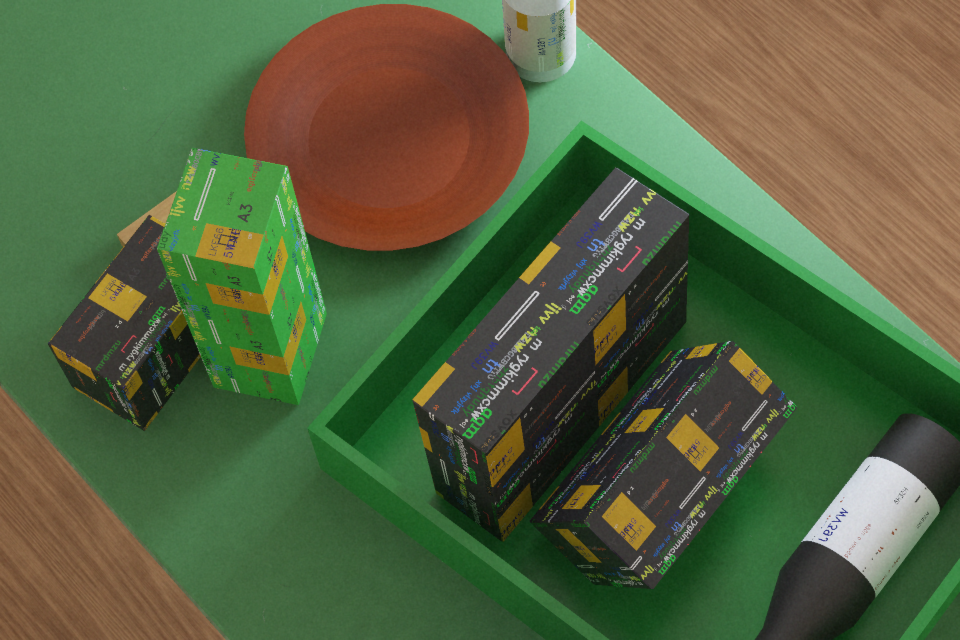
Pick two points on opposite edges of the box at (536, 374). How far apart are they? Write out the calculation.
Physical size ~ 26.0 cm
Edges: (437, 494), (677, 207)
Apparent size = sqrt((677 - 437)**2 + (494 - 207)**2) = 374 px
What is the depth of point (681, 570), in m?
1.414
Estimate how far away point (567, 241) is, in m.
1.350
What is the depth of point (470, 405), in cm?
130.3
